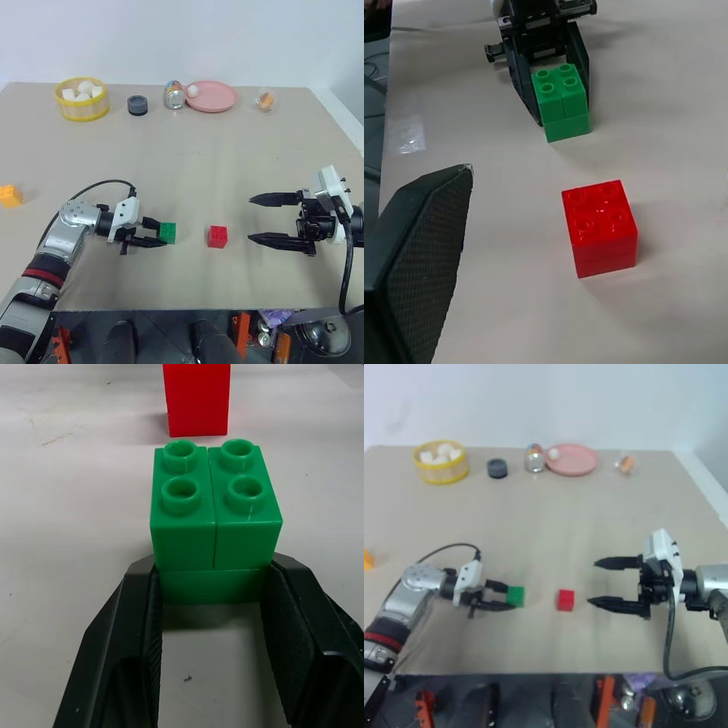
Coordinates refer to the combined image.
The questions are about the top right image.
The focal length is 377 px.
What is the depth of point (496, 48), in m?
0.300
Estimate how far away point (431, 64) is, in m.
0.328
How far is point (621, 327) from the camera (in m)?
0.170
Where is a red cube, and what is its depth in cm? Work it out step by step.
Location: (599, 227)
Edges: (569, 235), (634, 221)
Size in the image = √((634 − 569)² + (235 − 221)²) = 66 px
Physical size ≈ 2.8 cm
Distance = focal length × physical size ÷ size in the image = 377 × 2.8 ÷ 66 = 16.0 cm
